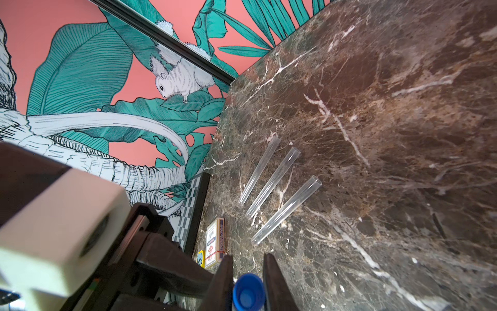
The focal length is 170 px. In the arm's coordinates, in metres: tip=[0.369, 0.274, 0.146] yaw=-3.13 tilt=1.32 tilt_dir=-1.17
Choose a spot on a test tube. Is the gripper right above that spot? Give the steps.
Test tube: at (313, 184)
Where the gripper would land: (369, 276)
Offset right in the image ≈ -0.024 m
Offset up in the image ≈ 0.093 m
Image right, in the arm's axes = (cos(yaw), sin(yaw)) = (cos(-3.13), sin(-3.13)) = (-1.000, -0.012)
Image up, in the arm's axes = (-sin(yaw), cos(yaw)) = (0.012, -1.000)
Move = offset right × image right + offset up × image up = -0.024 × (-1.000, -0.012) + 0.093 × (0.012, -1.000) = (0.025, -0.093) m
Target = tip + move = (0.369, 0.274) + (0.025, -0.093) = (0.394, 0.181) m
Distance to move = √(0.025² + (-0.093)²) = 0.096 m
Lined up (within 0.02 m)? 0.096 ≥ 0.02, so no
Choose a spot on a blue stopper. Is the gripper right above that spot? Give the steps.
Blue stopper: at (249, 295)
Where the gripper would land: (369, 276)
Offset right in the image ≈ 0.009 m, ignoring height (the point only appears left of the landing spot because of the viewpoint)
Offset up in the image ≈ -0.015 m
Image right, in the arm's axes = (cos(yaw), sin(yaw)) = (cos(-3.13), sin(-3.13)) = (-1.000, -0.012)
Image up, in the arm's axes = (-sin(yaw), cos(yaw)) = (0.012, -1.000)
Move = offset right × image right + offset up × image up = 0.009 × (-1.000, -0.012) + (-0.015) × (0.012, -1.000) = (-0.009, 0.015) m
Target = tip + move = (0.369, 0.274) + (-0.009, 0.015) = (0.360, 0.289) m
Distance to move = √((-0.009)² + 0.015²) = 0.017 m
Lined up (within 0.02 m)? 0.017 < 0.02, so yes
